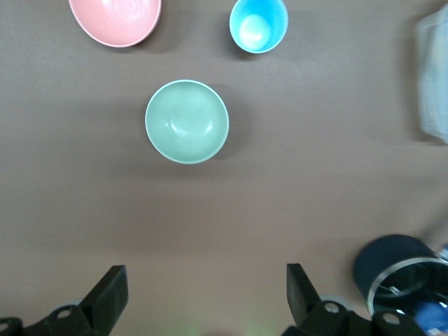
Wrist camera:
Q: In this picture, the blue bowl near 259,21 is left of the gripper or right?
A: right
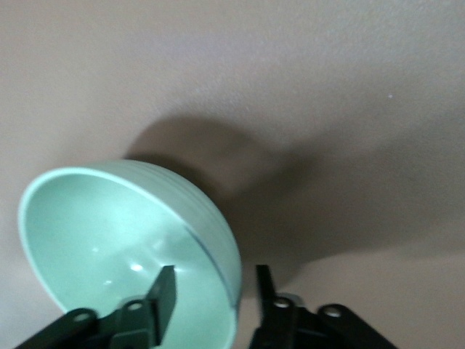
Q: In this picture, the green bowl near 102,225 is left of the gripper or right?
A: left
